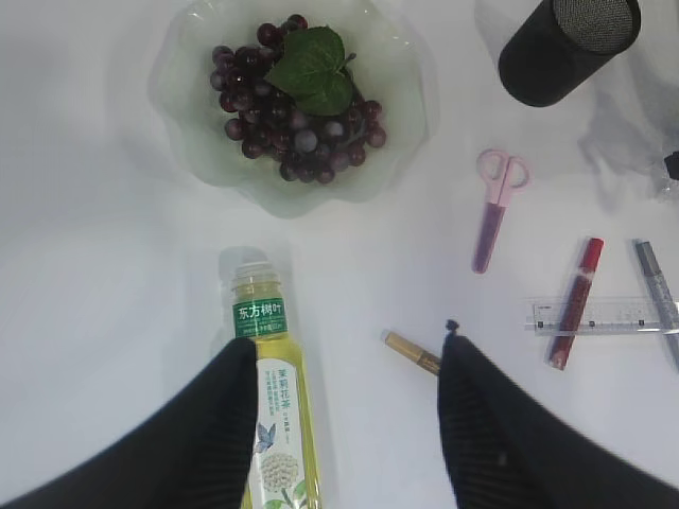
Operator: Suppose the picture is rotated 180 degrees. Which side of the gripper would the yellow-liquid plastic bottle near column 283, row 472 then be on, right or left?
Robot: right
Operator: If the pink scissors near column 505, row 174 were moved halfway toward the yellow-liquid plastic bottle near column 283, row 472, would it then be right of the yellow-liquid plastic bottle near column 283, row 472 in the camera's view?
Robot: yes
